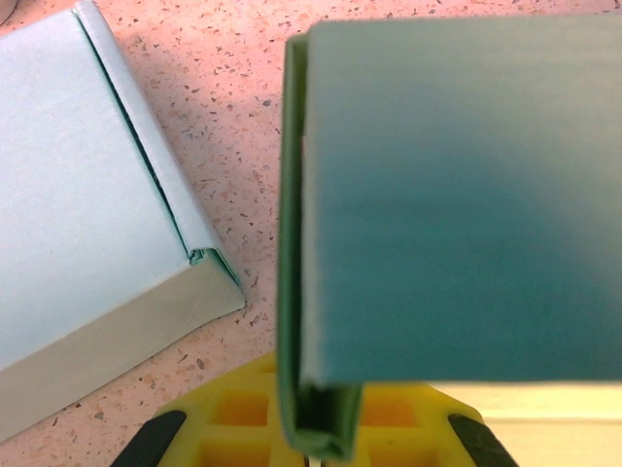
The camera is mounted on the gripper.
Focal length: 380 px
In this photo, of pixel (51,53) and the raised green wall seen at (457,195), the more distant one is pixel (51,53).
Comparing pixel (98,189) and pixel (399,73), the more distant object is pixel (98,189).
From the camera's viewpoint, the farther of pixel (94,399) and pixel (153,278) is pixel (94,399).
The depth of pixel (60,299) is 9.0 cm.
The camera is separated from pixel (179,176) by 10.0 cm.
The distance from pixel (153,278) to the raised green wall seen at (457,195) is 7.2 cm.
